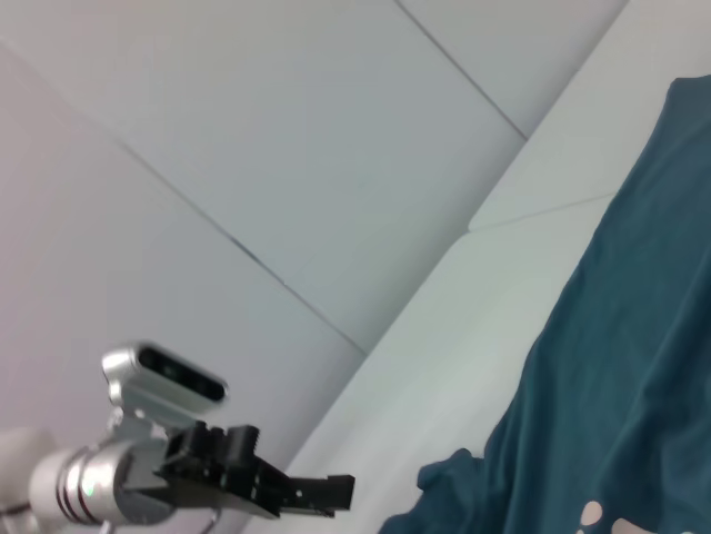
> Looking at this photo, what's the depth of the spot at pixel 287,62? I need it in centimetres.
89.8
> For this image, determine the depth of the spot at pixel 348,18. I need it in centimetres.
92.0
> Could you estimate how far the spot at pixel 169,235 is from the camera? I need it in centimetres.
87.6
> Is the spot at pixel 118,233 less than 130 centimetres away from where the picture was taken? True or false?
True.
> what depth is the spot at pixel 304,461 at
I need it in centimetres.
82.8
